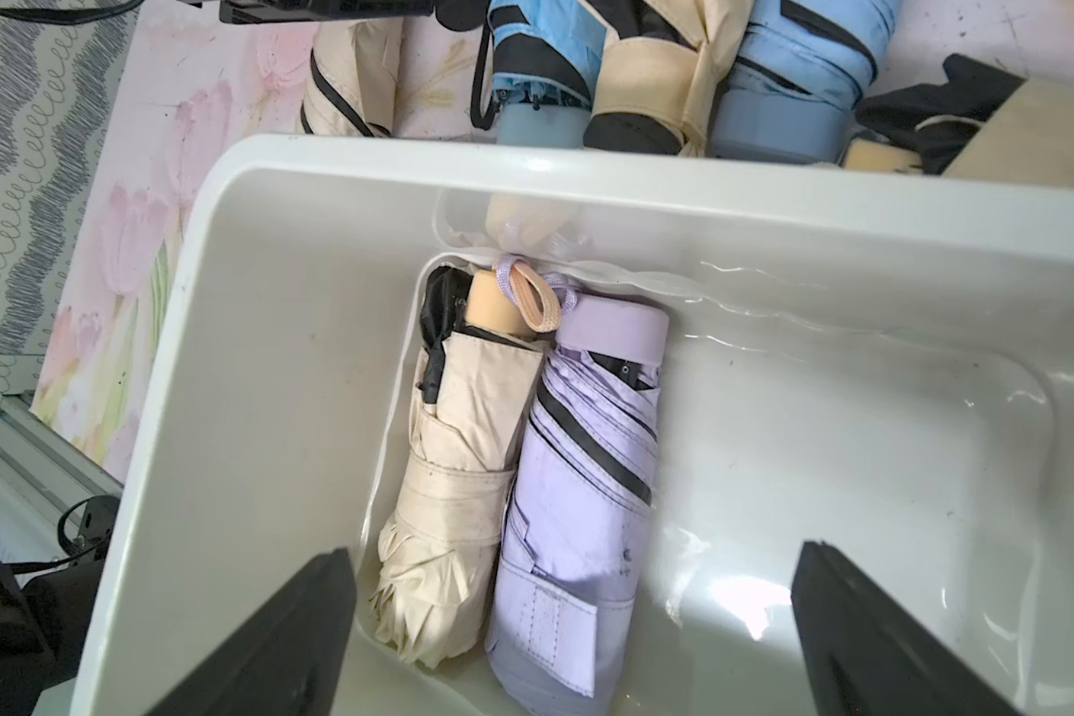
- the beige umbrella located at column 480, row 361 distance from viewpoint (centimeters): 22.5
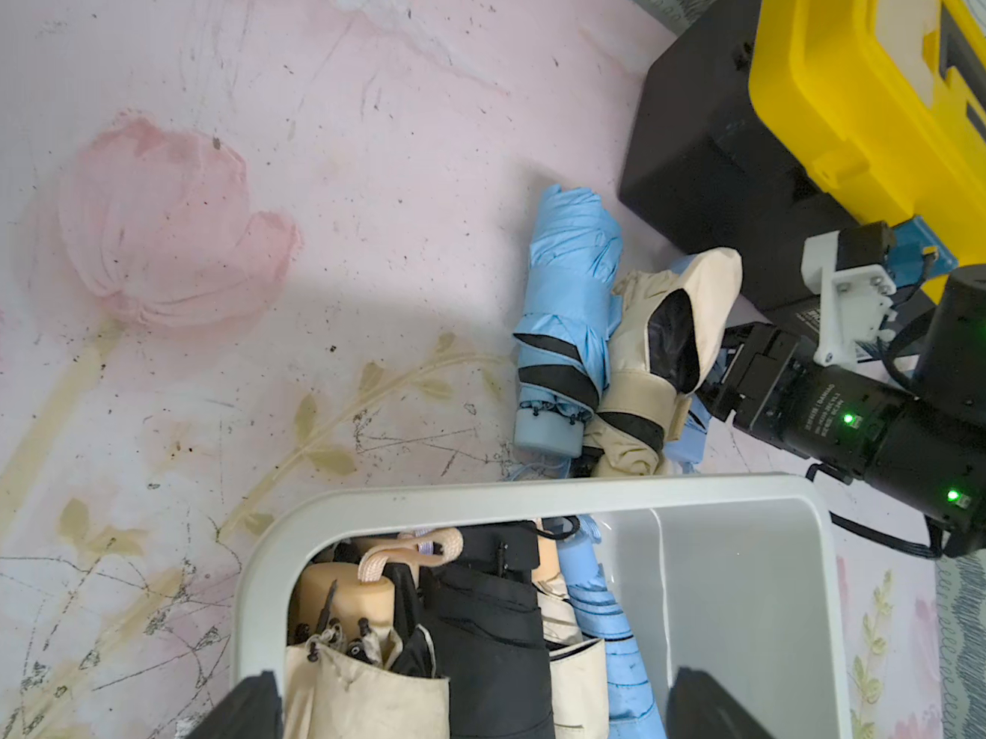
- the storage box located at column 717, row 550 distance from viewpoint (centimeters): 31.5
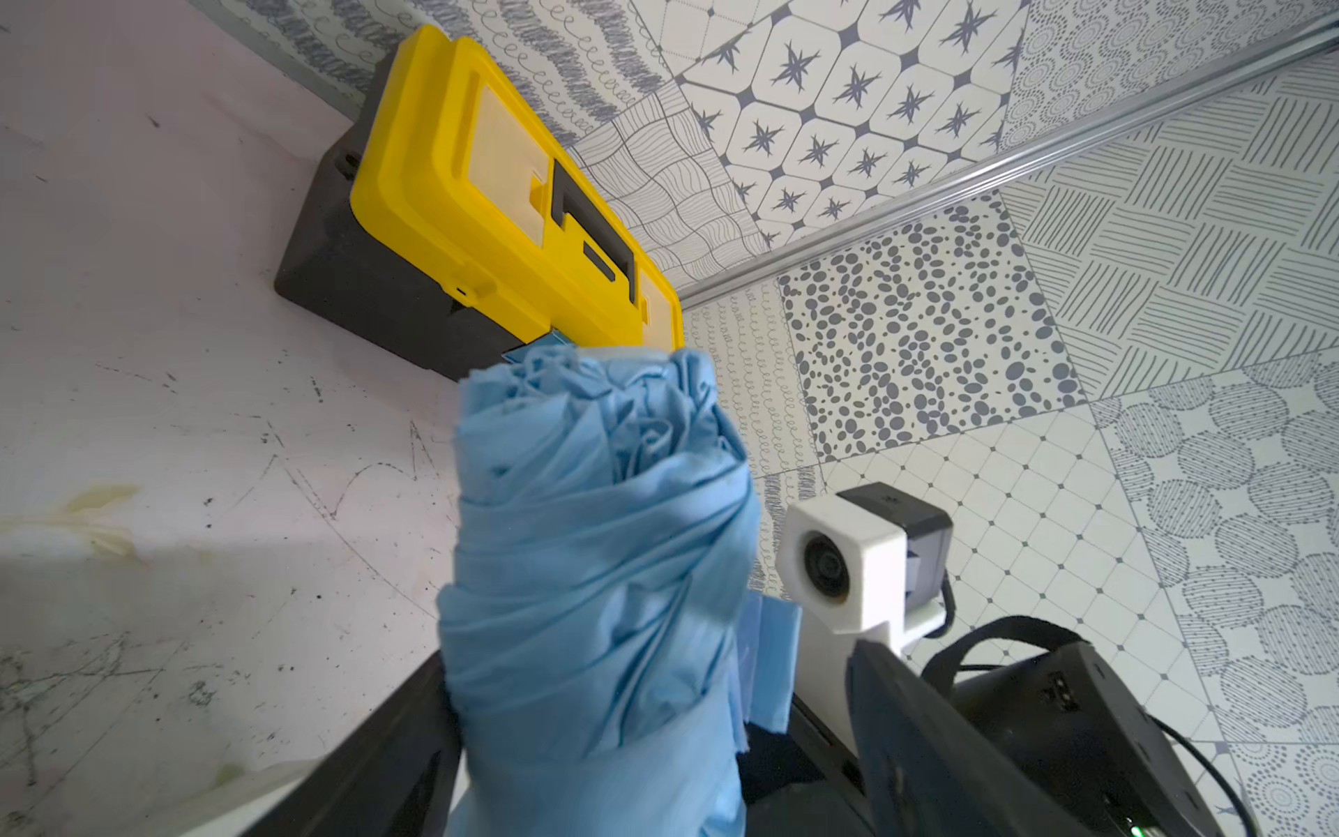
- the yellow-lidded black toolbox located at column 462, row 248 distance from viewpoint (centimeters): 30.4
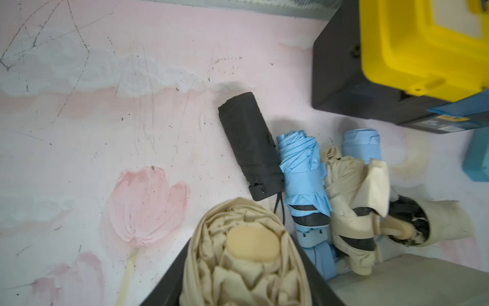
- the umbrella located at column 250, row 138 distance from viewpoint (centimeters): 25.8
